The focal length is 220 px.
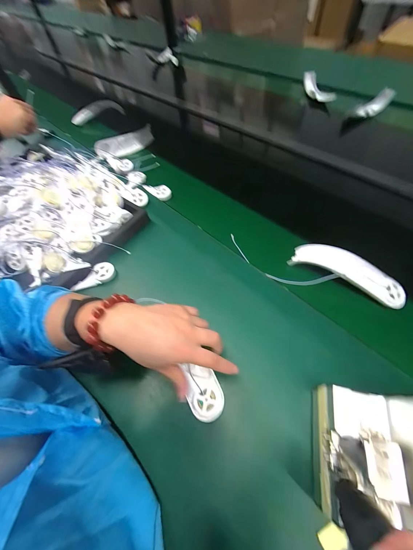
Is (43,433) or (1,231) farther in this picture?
(1,231)

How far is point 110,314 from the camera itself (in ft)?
0.893

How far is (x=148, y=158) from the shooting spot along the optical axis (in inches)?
27.68

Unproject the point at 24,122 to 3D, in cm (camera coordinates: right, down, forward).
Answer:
(-47.0, -39.3, 56.7)

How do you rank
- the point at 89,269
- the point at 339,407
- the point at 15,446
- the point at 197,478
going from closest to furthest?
the point at 15,446 < the point at 339,407 < the point at 197,478 < the point at 89,269

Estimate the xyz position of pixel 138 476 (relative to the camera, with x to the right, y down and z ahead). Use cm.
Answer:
(-8.7, 25.6, 28.0)

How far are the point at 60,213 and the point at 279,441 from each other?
60.1cm

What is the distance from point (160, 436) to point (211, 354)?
15.8 cm

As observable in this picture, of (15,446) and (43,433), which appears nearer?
(15,446)

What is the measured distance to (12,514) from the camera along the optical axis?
0.137m

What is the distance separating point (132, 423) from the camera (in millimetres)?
337

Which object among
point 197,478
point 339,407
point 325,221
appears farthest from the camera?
point 325,221

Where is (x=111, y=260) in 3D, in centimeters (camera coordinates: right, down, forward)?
(-21.2, -3.2, 48.9)

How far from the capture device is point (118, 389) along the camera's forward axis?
359mm

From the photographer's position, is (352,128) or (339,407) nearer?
(339,407)

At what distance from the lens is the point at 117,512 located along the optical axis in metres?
0.232

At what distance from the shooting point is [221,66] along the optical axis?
111.0 cm

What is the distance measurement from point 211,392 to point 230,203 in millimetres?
443

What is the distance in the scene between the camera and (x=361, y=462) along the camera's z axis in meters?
0.214

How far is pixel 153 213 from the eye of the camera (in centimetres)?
56.5

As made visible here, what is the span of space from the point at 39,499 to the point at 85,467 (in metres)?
0.059

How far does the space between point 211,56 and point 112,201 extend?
111.2cm

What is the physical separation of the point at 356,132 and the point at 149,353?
95.3 cm
